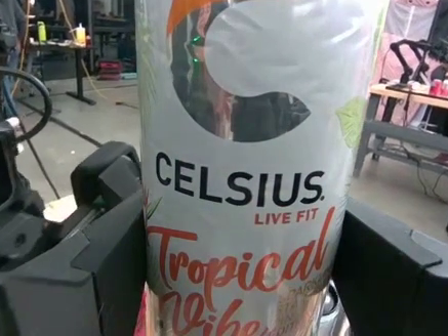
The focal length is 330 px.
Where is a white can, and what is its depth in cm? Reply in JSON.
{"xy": [257, 49], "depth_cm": 5.8}
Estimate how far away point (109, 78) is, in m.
5.505
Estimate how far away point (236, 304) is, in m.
0.076
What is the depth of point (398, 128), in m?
2.743
